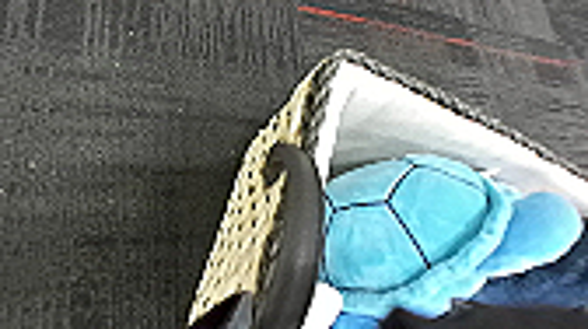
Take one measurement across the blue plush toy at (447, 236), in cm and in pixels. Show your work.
Physical size ≈ 9.0 cm
Edge pixels: (429, 155), (460, 295)
Apparent size = √((460 - 429)² + (295 - 155)²) = 143 px
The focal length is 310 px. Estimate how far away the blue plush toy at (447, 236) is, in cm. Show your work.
Distance from the camera = focal length · physical size / apparent size = 310 · 9.0 / 143 = 19.5 cm
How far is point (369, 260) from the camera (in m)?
0.189
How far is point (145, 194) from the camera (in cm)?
29.4
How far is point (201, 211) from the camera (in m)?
0.308
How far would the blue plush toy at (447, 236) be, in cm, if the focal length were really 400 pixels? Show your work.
Distance from the camera = focal length · physical size / apparent size = 400 · 9.0 / 143 = 25.2 cm
